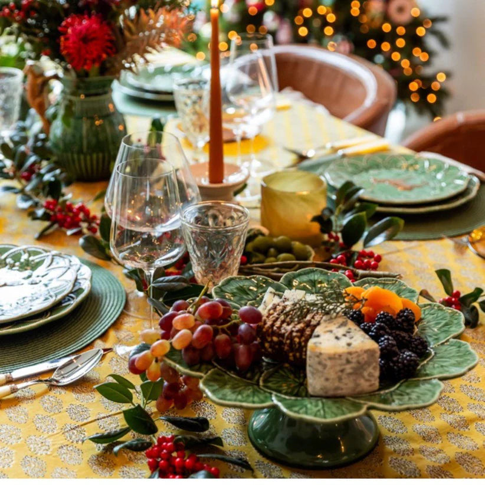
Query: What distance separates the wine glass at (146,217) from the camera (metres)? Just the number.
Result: 1.34
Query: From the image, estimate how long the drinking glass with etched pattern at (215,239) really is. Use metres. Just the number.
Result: 0.11
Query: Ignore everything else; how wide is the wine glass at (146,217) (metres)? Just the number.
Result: 0.08
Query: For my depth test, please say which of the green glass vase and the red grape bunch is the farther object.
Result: green glass vase
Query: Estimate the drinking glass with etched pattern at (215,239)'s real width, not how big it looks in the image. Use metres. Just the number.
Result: 0.08
